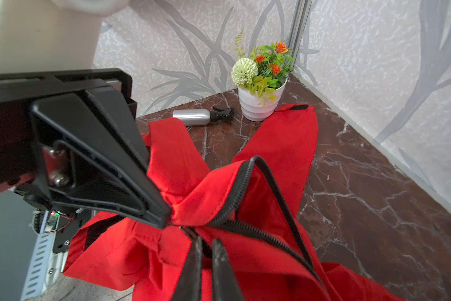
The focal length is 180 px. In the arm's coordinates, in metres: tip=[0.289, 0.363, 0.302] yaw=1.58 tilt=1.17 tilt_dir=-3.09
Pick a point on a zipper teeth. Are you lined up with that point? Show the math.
Zipper teeth: pixel (220, 219)
Going straight down, the gripper lands at: (220, 287)
Gap right in the picture ≈ 0.010 m
Gap up in the picture ≈ 0.008 m
Picture right, in the arm's axes = (cos(yaw), sin(yaw)) = (cos(1.58), sin(1.58)) = (-0.009, 1.000)
Picture up, in the arm's axes = (-sin(yaw), cos(yaw)) = (-1.000, -0.009)
Move = gap right × picture right + gap up × picture up = 0.010 × (-0.009, 1.000) + 0.008 × (-1.000, -0.009) = (-0.008, 0.010) m
Goal = tip + move = (0.289, 0.363) + (-0.008, 0.010) = (0.281, 0.373) m
Distance to move = √((-0.008)² + 0.010²) = 0.013 m
Lined up (within 0.02 m)? 0.013 < 0.02, so yes
